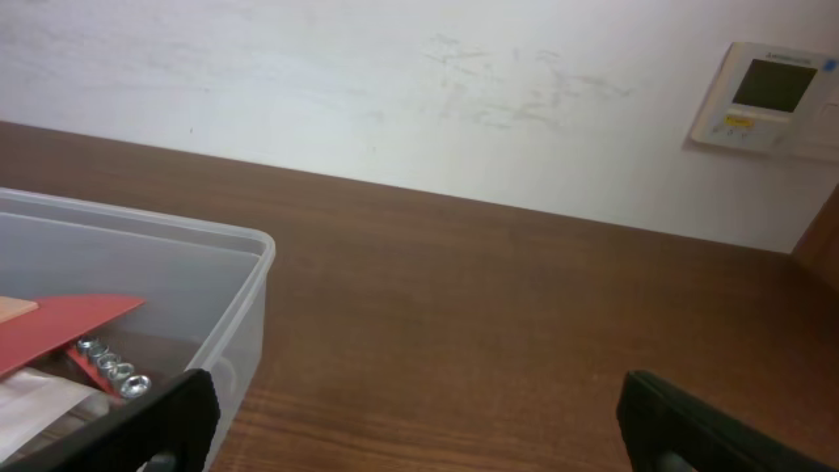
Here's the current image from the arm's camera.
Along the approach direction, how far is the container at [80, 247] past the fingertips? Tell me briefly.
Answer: Looks like 17.9 cm.
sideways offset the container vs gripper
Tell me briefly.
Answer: Just about 22.5 cm to the left.
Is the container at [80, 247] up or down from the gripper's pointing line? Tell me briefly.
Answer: It's down in the gripper's frame.
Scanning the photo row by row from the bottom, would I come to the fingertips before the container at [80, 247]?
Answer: Yes.
